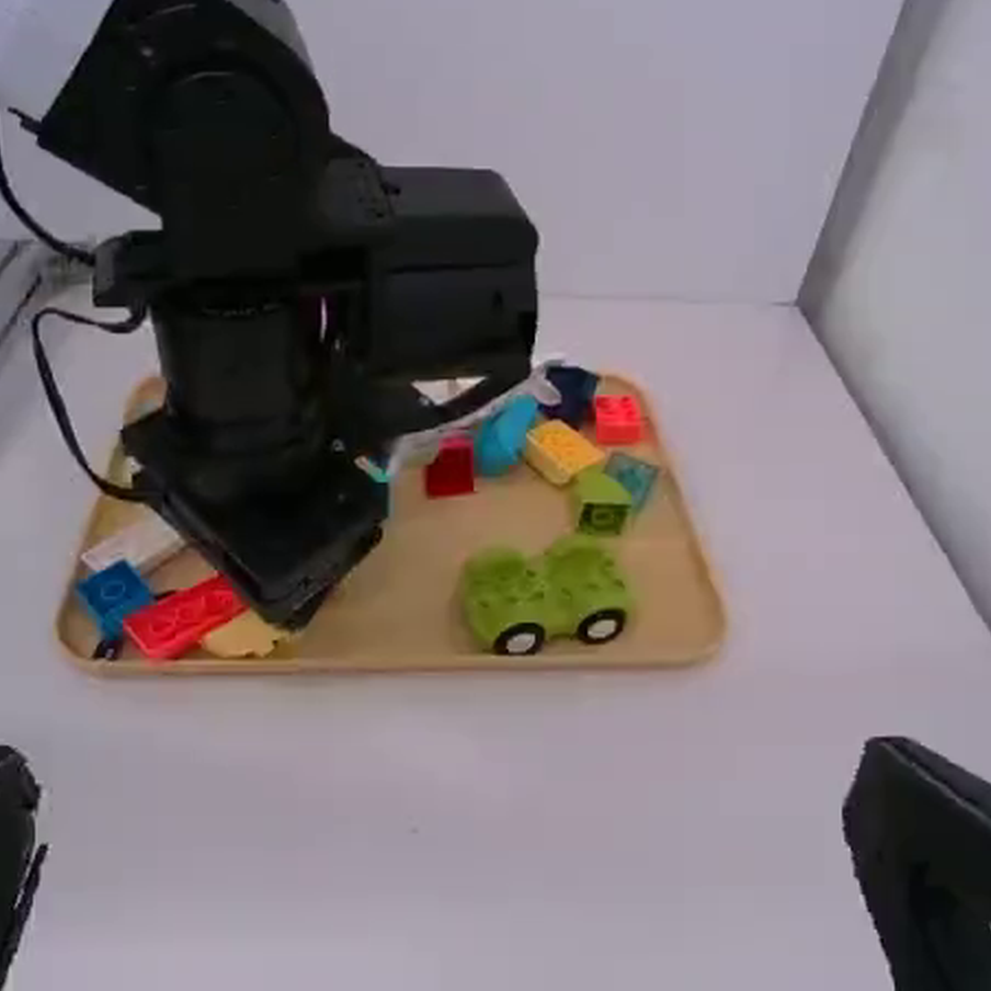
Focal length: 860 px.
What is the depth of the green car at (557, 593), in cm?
49.0
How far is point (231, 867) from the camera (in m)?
0.39
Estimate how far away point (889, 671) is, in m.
0.49
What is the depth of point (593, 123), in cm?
67.6
